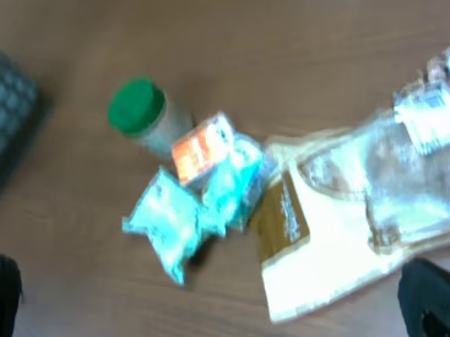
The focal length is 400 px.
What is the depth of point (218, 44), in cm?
54.6
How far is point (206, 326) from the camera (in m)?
0.354
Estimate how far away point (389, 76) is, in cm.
38.0
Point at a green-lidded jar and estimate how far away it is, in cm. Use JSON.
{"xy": [146, 114], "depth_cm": 42.1}
